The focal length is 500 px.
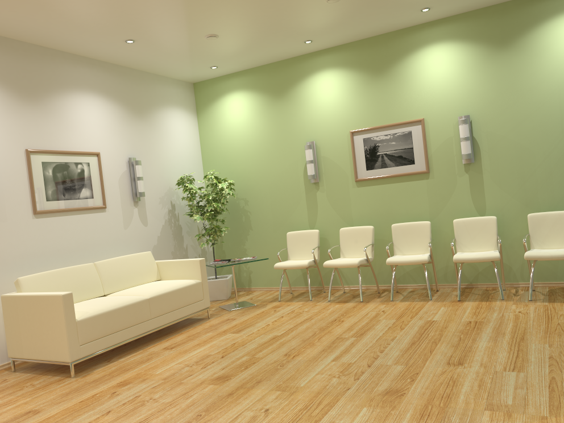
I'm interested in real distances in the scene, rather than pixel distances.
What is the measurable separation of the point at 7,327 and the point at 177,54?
3.78m

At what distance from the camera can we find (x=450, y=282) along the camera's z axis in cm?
640

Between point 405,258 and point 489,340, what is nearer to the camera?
point 489,340

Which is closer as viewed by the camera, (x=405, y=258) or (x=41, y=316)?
(x=41, y=316)

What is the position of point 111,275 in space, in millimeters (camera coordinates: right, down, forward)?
(-1938, 726, 5706)

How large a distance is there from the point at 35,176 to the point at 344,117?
12.8 feet

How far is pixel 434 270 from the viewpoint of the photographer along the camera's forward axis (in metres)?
6.19

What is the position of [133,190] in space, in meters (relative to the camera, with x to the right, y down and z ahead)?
(-1.96, -0.27, 6.63)

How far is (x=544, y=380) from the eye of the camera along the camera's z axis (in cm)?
326

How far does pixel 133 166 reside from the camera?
659 cm

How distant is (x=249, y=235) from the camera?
775 cm

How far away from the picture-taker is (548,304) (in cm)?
510

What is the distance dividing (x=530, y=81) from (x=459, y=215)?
1.74 m

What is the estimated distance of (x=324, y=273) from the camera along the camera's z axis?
7209mm

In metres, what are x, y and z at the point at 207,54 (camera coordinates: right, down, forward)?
(-0.98, -2.06, 6.63)

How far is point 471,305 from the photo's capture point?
540 centimetres

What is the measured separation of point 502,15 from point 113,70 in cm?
483

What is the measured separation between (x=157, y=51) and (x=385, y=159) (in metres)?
3.22

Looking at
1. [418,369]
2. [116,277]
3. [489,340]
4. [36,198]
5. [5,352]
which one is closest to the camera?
[418,369]

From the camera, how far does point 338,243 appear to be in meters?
7.08

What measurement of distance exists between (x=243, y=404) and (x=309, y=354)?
3.46 feet

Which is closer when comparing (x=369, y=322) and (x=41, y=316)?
(x=41, y=316)

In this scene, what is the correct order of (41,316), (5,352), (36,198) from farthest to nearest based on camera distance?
(36,198) → (5,352) → (41,316)
